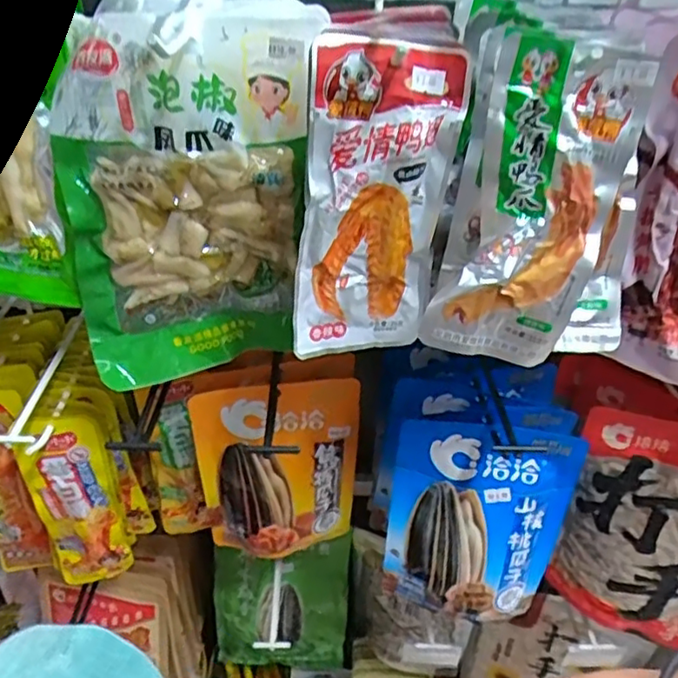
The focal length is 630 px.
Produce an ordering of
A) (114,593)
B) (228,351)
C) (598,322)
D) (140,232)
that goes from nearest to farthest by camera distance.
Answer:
1. (598,322)
2. (140,232)
3. (228,351)
4. (114,593)

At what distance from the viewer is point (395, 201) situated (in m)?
0.38

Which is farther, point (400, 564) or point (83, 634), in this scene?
point (400, 564)

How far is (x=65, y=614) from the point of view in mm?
786

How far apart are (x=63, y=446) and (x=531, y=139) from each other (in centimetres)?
45.5

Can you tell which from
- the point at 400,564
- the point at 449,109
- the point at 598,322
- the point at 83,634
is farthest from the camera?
the point at 400,564

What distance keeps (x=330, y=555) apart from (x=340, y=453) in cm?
29.4

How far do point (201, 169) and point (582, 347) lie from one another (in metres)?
0.28

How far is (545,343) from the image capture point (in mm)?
395

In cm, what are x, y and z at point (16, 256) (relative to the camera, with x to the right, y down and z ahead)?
(-25.1, -6.4, 48.9)

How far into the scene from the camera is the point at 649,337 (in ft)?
1.53

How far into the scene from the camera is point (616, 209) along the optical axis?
38.8 centimetres

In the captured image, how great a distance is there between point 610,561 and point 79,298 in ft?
1.79

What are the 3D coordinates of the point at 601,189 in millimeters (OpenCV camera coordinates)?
(153, -88, 366)

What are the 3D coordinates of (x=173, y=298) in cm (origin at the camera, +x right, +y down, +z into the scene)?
(-12.8, -3.1, 48.5)

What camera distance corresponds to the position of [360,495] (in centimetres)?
82.4

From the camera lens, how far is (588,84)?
1.160 feet

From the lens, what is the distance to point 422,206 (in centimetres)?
39.0

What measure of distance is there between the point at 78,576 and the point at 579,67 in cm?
64.9

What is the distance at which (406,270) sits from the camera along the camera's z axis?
0.42 metres

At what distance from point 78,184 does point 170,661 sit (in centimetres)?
64.0

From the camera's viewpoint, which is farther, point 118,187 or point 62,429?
point 62,429

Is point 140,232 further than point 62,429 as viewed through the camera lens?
No
